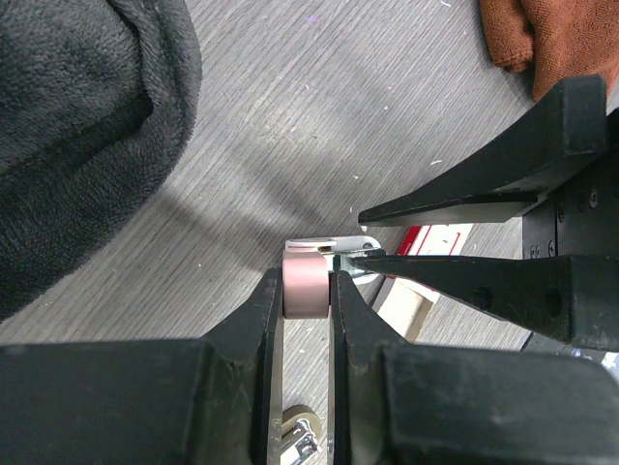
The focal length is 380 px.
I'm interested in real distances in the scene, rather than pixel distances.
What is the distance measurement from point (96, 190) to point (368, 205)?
0.15 m

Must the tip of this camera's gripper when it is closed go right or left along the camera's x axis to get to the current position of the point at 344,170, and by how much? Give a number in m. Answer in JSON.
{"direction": "right", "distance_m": 0.022}

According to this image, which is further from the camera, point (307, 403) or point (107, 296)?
point (307, 403)

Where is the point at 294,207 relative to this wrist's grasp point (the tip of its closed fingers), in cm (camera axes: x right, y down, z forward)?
(-0.6, -3.1, 5.4)

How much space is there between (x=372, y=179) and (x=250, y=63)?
92 millimetres

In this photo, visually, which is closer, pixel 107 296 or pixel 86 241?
pixel 86 241

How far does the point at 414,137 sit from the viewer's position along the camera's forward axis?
0.23m

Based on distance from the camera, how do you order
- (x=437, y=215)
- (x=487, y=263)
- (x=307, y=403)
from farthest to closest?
(x=307, y=403), (x=437, y=215), (x=487, y=263)

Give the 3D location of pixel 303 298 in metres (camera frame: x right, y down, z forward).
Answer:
(-0.002, 0.022, 0.126)

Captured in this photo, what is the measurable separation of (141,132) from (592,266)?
127mm

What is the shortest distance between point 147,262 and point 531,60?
0.878 ft

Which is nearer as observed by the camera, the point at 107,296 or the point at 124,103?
the point at 124,103

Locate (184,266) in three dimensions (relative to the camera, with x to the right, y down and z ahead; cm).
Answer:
(-6.0, 1.6, 18.2)

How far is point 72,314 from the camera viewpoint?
0.538ft

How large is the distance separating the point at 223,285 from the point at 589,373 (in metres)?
0.17

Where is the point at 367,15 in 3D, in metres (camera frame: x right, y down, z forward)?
(0.032, -0.120, 0.207)

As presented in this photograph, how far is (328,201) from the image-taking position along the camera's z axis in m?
0.21

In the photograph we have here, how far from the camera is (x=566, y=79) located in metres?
0.10

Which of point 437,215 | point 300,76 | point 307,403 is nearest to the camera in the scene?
point 437,215

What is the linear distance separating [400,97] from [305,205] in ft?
0.29

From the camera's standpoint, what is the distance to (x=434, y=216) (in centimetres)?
16.9

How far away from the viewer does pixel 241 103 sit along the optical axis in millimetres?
184

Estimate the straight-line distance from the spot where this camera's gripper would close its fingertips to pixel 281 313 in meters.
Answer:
0.03

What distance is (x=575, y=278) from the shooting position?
0.09 metres

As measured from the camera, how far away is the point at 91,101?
0.331 feet

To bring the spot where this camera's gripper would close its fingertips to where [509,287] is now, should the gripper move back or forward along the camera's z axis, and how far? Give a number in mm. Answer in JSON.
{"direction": "back", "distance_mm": 31}

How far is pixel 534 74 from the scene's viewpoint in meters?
0.27
